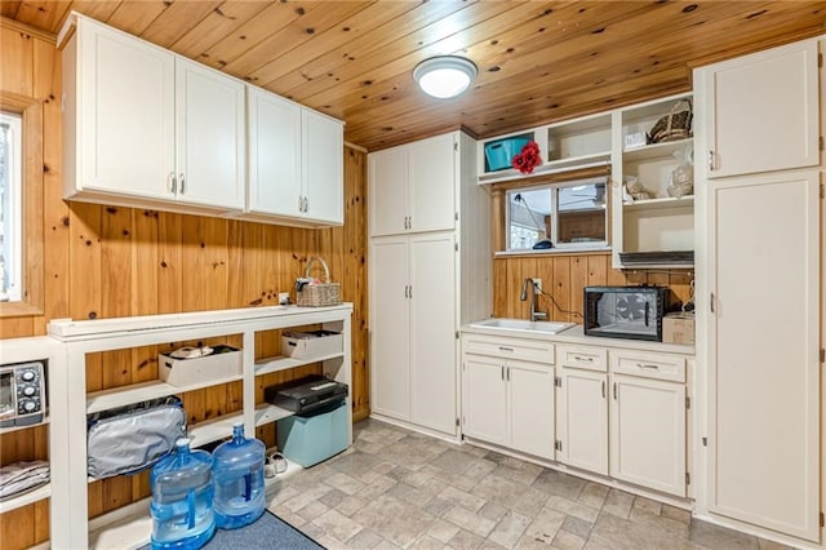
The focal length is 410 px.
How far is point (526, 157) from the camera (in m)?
3.002
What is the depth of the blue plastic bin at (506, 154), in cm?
320.1
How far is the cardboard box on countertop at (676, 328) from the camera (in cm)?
234.4
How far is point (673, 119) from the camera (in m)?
2.476
